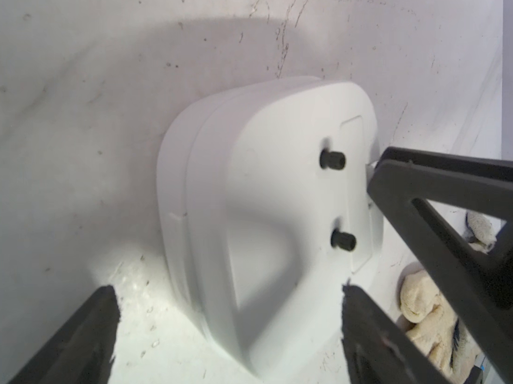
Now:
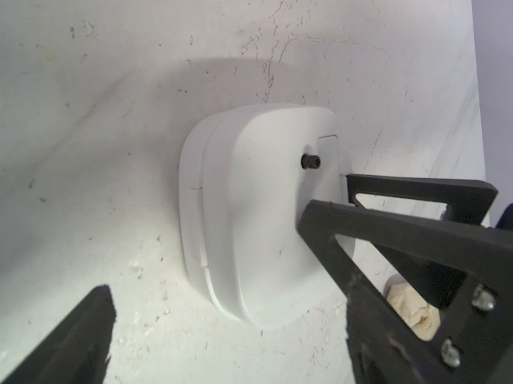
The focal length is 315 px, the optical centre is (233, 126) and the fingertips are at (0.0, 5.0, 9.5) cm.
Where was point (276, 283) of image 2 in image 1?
[291, 322]
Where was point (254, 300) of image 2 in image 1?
[263, 348]
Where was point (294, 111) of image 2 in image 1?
[315, 91]
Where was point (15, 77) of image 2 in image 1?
out of view
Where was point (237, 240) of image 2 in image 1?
[236, 269]
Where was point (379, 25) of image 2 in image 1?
out of view
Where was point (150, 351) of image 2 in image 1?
out of view
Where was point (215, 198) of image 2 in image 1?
[206, 223]
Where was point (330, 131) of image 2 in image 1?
[355, 112]
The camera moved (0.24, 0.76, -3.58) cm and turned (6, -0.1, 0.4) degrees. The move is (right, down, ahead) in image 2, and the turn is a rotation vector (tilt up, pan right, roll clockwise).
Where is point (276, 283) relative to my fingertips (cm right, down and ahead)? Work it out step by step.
In image 1: (291, 322)
Lens distortion: small
Without the rotation = (291, 322) rotated by (-6, 0.1, -0.4) degrees = (298, 371)
Shift in y = 371 - 283 = 88 px
Pixels from centre = 371 - 126 = 245 px
Depth = (focal length × move down - pixels from centre × move ahead) / shift = (315 × 0.76 - 245 × (-3.58)) / 88 = (239.4 - (-877.1)) / 88 = 1116.5 / 88 = 12.7 cm
Right of the camera ≈ 1.7 cm
Down from the camera ≈ 5.9 cm
Offset = (right, down, depth) - fingertips = (1.7, 5.9, 12.7) - (0.0, 5.0, 9.5) = (1.7, 0.9, 3.2) cm
Between the fingers? no
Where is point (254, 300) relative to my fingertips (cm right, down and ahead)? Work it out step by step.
In image 1: (263, 348)
Lens distortion: small
Without the rotation = (263, 348) rotated by (-6, 0.1, -0.4) degrees = (268, 401)
Shift in y = 401 - 300 = 101 px
Pixels from centre = 401 - 126 = 275 px
Depth = (focal length × move down - pixels from centre × move ahead) / shift = (315 × 0.76 - 275 × (-3.58)) / 101 = (239.4 - (-984.5)) / 101 = 1223.9 / 101 = 12.1 cm
Right of the camera ≈ 0.8 cm
Down from the camera ≈ 6.3 cm
Offset = (right, down, depth) - fingertips = (0.8, 6.3, 12.1) - (0.0, 5.0, 9.5) = (0.8, 1.3, 2.6) cm
Between the fingers? no
